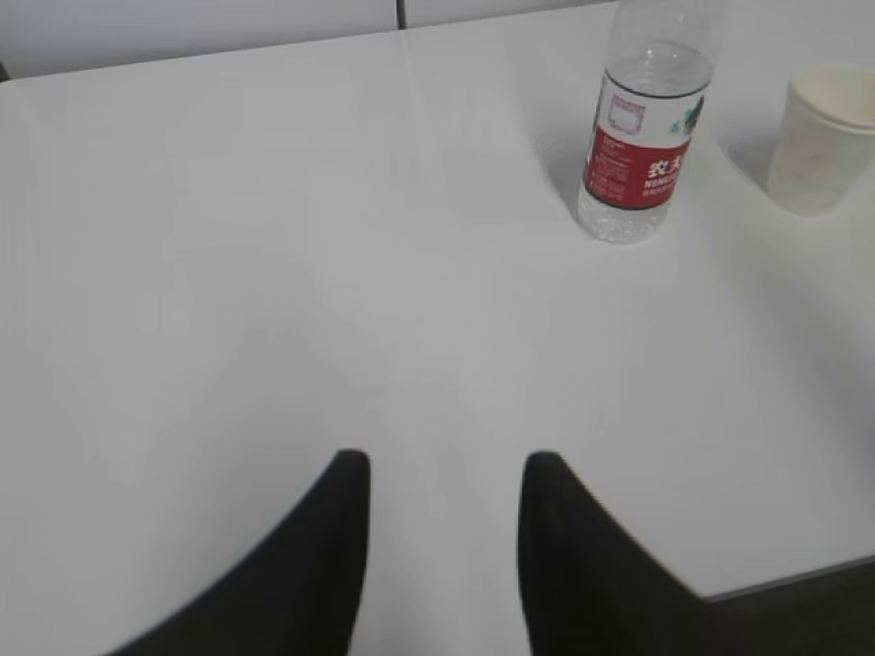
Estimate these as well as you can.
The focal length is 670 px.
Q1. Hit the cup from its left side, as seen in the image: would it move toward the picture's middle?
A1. No

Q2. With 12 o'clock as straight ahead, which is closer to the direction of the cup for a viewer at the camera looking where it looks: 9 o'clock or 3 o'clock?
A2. 3 o'clock

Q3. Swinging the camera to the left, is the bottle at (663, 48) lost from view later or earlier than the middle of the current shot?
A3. Earlier

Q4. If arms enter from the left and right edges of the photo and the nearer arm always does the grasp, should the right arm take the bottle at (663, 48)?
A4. Yes

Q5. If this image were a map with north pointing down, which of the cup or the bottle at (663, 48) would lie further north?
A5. The cup

